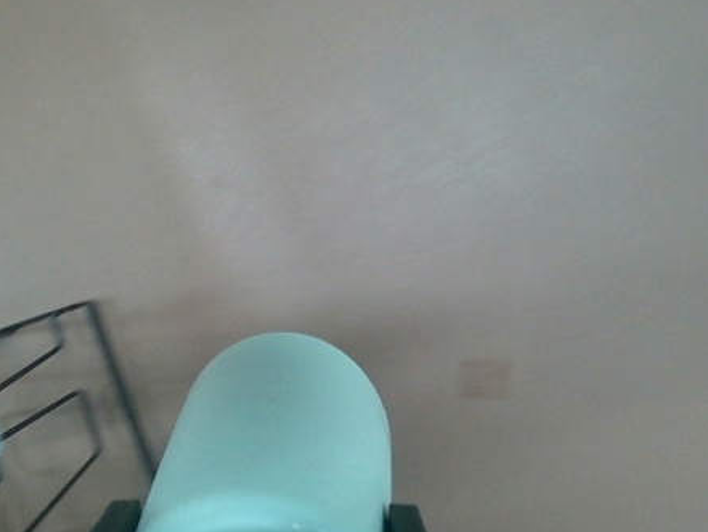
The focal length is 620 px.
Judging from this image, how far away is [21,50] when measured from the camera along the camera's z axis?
1.232ft

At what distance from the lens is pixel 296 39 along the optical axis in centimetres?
37.1

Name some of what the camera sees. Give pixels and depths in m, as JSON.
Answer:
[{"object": "cup", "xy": [267, 463], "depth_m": 0.128}]

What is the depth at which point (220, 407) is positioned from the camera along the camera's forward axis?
155 mm

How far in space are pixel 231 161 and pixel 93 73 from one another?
0.10 m

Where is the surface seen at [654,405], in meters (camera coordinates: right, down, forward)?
(0.178, 0.084, 0.377)

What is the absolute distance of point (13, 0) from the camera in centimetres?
37.4

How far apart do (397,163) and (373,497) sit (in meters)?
0.26

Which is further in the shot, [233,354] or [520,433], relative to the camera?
[520,433]

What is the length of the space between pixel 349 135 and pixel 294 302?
0.344ft

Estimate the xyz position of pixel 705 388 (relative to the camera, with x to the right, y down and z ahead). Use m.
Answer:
(0.207, 0.073, 0.376)

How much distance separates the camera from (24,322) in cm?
38.1

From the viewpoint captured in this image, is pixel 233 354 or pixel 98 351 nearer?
pixel 233 354

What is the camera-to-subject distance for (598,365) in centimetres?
37.7

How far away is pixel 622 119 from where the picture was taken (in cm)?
36.9

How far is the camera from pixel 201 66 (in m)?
0.37

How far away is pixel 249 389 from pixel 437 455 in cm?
24.9

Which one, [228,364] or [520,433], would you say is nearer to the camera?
[228,364]
